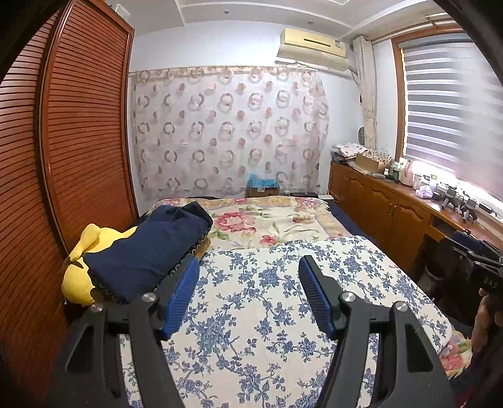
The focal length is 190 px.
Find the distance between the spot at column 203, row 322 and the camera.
0.30 meters

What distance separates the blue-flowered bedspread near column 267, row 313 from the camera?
0.33 meters

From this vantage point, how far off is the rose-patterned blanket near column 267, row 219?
1.30 meters

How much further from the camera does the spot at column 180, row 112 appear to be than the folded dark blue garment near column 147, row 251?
1.50 meters

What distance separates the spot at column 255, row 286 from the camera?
0.39 meters

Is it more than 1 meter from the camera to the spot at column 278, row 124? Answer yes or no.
Yes

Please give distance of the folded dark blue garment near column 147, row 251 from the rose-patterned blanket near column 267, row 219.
1.02 meters

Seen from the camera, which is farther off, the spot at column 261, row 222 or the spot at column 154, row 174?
The spot at column 154, row 174

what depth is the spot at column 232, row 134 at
2.02 meters

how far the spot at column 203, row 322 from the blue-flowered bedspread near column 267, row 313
0.12 meters

